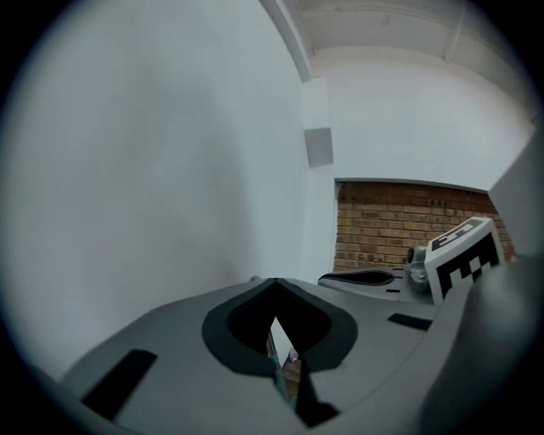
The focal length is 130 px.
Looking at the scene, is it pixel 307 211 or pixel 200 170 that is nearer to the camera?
pixel 200 170

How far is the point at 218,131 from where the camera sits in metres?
0.169

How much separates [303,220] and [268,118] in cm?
49.5

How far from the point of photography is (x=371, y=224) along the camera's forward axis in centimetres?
72.5

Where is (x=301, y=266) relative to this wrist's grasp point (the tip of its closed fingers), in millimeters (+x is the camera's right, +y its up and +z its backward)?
(160, -243, -615)

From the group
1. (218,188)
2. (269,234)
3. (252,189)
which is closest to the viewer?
(218,188)

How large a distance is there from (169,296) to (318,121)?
0.830 metres

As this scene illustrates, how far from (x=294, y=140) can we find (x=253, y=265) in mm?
498

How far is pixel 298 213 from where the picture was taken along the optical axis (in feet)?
1.909

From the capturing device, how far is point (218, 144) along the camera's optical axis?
0.176m

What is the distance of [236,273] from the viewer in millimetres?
232

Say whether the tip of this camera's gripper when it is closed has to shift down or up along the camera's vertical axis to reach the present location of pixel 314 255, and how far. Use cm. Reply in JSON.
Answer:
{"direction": "down", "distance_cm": 17.0}

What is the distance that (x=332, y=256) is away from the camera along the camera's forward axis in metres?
0.804

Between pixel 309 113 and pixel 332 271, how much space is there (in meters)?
1.015

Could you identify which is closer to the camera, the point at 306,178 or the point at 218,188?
the point at 218,188

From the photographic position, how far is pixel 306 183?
690 millimetres

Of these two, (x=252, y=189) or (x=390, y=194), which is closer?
(x=252, y=189)

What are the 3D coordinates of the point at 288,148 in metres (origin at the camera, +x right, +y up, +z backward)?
(0.056, 0.249, -0.431)

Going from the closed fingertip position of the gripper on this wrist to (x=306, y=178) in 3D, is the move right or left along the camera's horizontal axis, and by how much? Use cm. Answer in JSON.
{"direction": "right", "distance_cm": 17.7}

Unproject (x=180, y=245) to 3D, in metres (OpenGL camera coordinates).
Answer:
(-0.115, -0.036, -0.137)

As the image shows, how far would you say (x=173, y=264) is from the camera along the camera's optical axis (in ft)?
0.420

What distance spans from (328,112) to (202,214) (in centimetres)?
78.3

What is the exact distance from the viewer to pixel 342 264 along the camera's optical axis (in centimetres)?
79.6

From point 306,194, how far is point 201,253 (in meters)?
0.637

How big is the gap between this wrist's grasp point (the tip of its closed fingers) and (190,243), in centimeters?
12.4

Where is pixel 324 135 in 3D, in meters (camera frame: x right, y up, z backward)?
(0.267, 0.425, -0.578)

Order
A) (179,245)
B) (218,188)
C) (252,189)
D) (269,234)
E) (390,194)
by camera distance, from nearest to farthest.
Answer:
(179,245)
(218,188)
(252,189)
(269,234)
(390,194)
